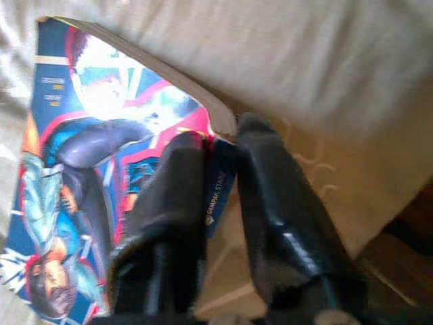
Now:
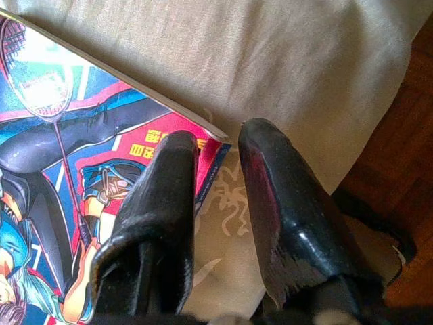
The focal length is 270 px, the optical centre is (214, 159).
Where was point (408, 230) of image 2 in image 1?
out of view
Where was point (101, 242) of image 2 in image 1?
hidden
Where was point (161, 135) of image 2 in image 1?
hidden
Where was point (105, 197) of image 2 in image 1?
hidden
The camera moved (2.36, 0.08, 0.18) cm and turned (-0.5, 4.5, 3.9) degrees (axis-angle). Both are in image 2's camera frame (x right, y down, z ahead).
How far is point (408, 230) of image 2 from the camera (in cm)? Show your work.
Match in image 1: out of view, so can't triangulate
Depth ≈ 60.2 cm
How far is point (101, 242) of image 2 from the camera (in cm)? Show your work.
Match in image 1: hidden, so can't triangulate
Depth ≈ 14.4 cm
